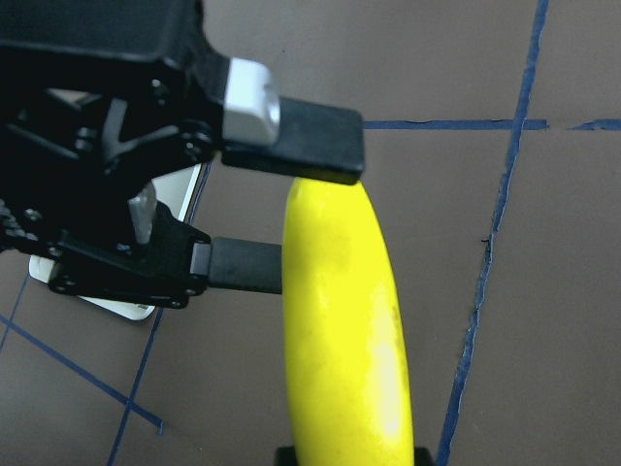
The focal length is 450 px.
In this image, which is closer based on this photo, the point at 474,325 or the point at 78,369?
the point at 474,325

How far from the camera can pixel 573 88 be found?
391 mm

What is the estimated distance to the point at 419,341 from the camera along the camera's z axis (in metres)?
0.403

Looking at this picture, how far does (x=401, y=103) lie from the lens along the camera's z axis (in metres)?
0.485

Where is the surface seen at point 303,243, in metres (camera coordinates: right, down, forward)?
(-0.003, 0.004, 0.145)

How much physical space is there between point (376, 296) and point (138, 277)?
0.108 m

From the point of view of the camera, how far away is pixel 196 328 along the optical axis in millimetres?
559

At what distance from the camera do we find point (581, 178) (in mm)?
367

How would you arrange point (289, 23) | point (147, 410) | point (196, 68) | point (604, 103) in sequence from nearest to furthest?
point (196, 68)
point (604, 103)
point (147, 410)
point (289, 23)

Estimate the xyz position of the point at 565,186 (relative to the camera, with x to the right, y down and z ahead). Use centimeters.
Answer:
(21.1, -3.7, 37.3)

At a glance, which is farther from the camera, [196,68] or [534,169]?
[534,169]

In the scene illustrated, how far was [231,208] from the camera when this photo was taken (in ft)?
1.918

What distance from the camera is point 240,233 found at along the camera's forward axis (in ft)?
1.852

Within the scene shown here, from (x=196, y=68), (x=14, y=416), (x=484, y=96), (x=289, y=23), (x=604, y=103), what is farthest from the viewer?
(x=14, y=416)

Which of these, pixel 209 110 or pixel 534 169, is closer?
pixel 209 110

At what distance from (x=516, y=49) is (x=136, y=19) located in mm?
420

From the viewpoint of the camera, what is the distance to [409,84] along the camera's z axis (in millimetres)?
485

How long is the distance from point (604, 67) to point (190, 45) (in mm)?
400

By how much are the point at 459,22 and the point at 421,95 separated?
8.7 cm

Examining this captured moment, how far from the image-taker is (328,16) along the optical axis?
584 mm

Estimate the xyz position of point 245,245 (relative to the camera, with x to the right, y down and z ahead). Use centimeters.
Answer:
(-3.2, 0.7, 21.9)

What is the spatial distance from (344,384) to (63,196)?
0.107 metres

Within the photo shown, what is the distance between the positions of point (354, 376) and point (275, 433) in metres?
0.372
